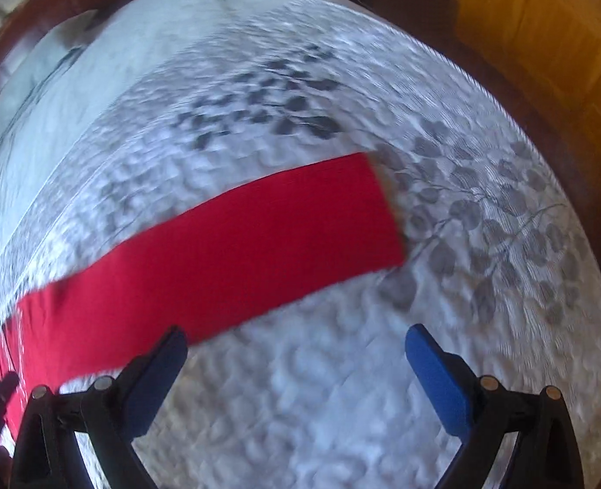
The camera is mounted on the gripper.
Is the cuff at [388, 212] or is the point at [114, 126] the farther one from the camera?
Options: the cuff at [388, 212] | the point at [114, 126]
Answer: the point at [114, 126]
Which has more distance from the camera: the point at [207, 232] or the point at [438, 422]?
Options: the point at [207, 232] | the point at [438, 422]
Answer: the point at [207, 232]
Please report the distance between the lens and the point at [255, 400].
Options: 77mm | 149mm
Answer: 149mm
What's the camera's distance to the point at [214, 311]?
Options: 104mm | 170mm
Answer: 170mm
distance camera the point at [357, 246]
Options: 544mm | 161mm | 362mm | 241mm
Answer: 161mm
